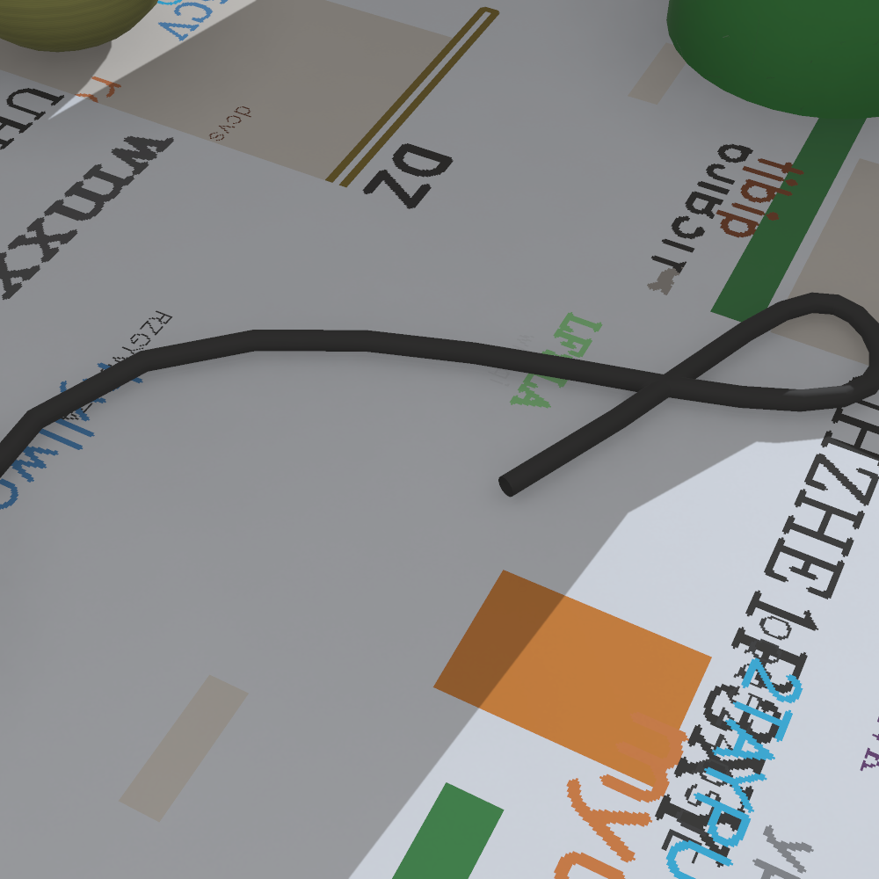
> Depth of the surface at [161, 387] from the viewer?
Its depth is about 31.6 cm.
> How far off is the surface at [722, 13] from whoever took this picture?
About 37.7 cm from the camera.
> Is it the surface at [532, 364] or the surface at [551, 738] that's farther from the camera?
I'd go with the surface at [532, 364].
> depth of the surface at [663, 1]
42.1 cm, roughly.
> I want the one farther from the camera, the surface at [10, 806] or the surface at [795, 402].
Looks like the surface at [795, 402].
